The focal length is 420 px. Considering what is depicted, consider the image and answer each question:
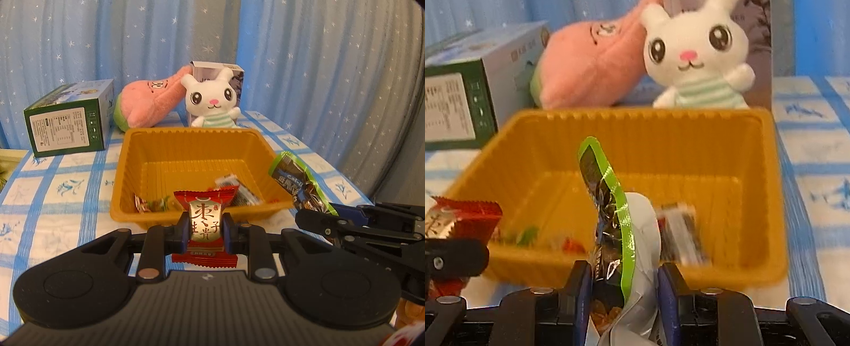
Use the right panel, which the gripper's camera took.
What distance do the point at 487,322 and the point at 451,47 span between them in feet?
2.075

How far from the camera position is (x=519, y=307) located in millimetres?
85

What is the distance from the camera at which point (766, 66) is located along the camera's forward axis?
508mm

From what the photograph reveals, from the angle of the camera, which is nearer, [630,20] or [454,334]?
[454,334]

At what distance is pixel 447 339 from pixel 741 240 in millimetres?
298

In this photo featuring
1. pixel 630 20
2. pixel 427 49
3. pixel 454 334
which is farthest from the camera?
pixel 427 49

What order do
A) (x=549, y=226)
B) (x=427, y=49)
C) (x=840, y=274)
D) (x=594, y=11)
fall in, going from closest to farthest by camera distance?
1. (x=840, y=274)
2. (x=549, y=226)
3. (x=427, y=49)
4. (x=594, y=11)

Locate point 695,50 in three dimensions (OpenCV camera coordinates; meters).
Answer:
(0.063, -0.132, 0.445)

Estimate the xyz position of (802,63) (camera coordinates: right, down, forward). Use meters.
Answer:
(0.298, -0.198, 0.713)

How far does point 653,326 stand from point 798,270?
22.6 centimetres

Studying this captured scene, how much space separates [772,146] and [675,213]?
0.100 metres

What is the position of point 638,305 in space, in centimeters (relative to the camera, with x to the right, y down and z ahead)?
(0.1, 4.1, 12.7)

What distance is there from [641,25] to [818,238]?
34.6 cm

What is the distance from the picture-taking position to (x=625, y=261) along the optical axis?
13.4 cm

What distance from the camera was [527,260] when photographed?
27.2 cm

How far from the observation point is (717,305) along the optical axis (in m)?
0.090

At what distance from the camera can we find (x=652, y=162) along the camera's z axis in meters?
0.434

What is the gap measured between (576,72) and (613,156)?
0.518 feet

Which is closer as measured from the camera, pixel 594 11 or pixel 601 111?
pixel 601 111

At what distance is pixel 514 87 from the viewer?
58.8 centimetres

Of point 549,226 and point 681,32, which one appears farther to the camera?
point 681,32

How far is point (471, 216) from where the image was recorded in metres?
0.203

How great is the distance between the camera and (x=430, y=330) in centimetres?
7.3
